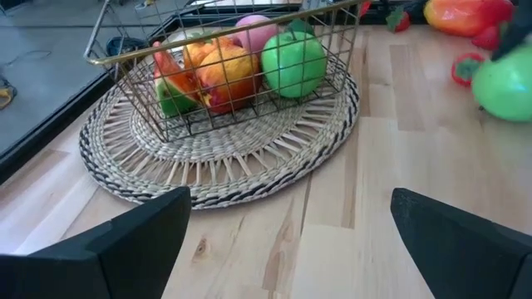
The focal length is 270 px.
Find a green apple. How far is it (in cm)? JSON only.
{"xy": [294, 58], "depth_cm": 31.4}
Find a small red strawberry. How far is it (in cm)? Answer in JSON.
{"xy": [397, 20], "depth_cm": 46.7}
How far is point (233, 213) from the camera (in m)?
0.262
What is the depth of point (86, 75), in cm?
238.8
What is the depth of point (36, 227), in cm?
27.6
